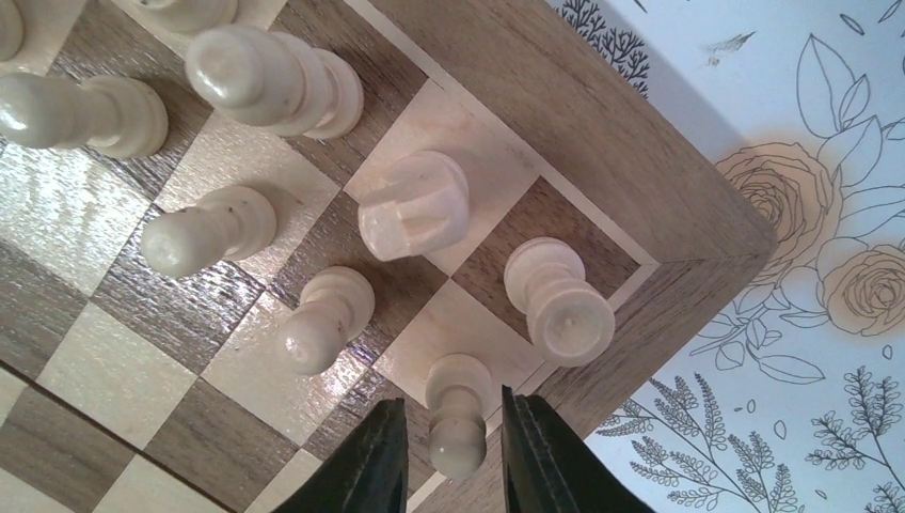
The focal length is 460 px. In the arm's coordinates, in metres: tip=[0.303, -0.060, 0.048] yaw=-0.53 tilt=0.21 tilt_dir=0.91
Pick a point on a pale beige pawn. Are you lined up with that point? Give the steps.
Pale beige pawn: at (460, 390)
Going straight down, the gripper lands at: (463, 423)
Error right in the image ≈ -0.001 m
Error up in the image ≈ 0.005 m
Image right, in the arm's axes = (cos(yaw), sin(yaw)) = (cos(-0.53), sin(-0.53)) = (0.863, -0.506)
Image up, in the arm's axes = (-sin(yaw), cos(yaw)) = (0.506, 0.863)
Move = error right × image right + error up × image up = -0.001 × (0.863, -0.506) + 0.005 × (0.506, 0.863) = (0.002, 0.005) m
Target = tip + move = (0.303, -0.060) + (0.002, 0.005) = (0.305, -0.055) m
Length of the move = √(0.002² + 0.005²) = 0.005 m
Lined up (within 0.02 m)? 0.005 < 0.02, so yes
